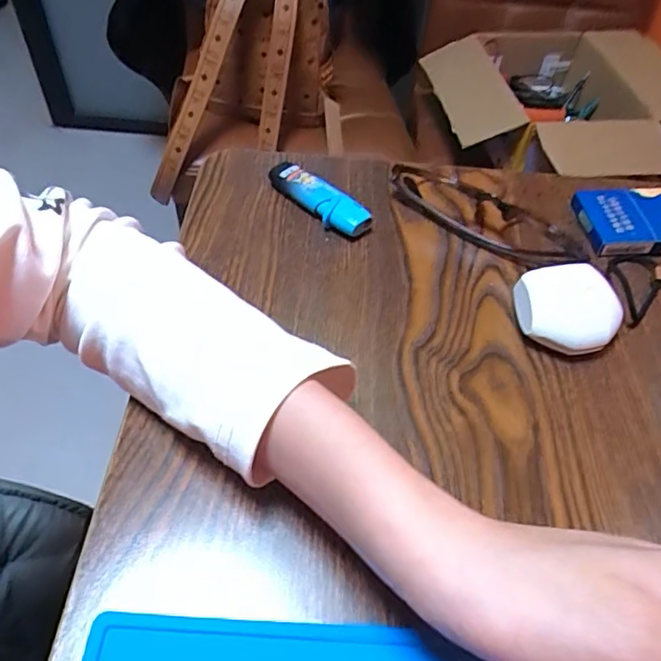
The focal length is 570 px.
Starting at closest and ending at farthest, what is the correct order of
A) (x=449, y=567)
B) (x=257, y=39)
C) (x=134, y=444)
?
1. (x=449, y=567)
2. (x=134, y=444)
3. (x=257, y=39)

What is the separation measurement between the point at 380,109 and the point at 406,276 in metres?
0.794

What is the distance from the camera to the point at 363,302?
34.3 centimetres

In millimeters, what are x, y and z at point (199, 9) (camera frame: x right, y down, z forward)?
(-229, -560, 997)

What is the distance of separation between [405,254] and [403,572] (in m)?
0.235

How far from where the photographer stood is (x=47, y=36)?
161.0 centimetres

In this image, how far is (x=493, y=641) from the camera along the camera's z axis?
0.163 meters

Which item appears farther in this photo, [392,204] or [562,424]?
[392,204]

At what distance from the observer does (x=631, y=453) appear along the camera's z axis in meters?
0.291

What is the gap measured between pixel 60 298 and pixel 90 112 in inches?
70.05

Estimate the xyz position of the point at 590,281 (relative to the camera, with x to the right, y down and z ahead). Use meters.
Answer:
(0.149, -0.028, 0.328)

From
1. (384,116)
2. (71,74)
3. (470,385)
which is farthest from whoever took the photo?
(71,74)

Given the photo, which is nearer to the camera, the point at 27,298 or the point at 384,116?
the point at 27,298

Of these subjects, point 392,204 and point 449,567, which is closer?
point 449,567

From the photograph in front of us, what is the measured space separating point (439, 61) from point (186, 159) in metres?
0.480

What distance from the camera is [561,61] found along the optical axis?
42.06 inches

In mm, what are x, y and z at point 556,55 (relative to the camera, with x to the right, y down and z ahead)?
(424, -516, 1073)

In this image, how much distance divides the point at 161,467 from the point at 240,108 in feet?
2.978

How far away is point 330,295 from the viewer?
0.345 m

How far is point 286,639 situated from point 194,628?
0.036 m

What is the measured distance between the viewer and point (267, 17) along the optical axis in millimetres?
887

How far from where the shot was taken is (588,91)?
1.029m

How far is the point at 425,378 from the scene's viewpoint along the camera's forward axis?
311 millimetres
